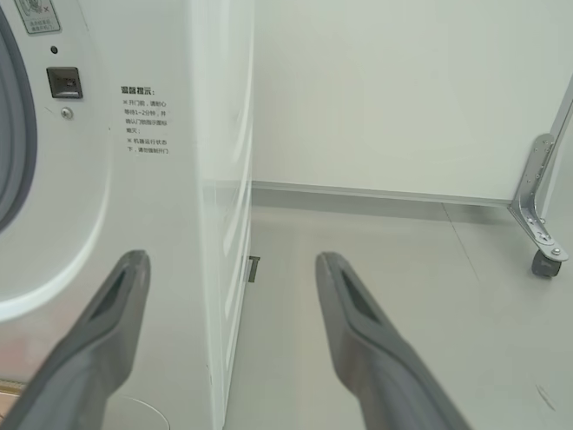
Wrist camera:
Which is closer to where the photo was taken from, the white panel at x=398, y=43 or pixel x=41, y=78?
pixel x=41, y=78

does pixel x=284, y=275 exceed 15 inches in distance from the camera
yes

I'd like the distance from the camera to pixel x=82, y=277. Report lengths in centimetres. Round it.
34 centimetres

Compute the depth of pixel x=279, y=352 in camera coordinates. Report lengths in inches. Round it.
27 inches

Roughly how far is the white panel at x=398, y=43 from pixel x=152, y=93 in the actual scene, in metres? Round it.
0.70 metres

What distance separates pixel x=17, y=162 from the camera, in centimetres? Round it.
30 centimetres

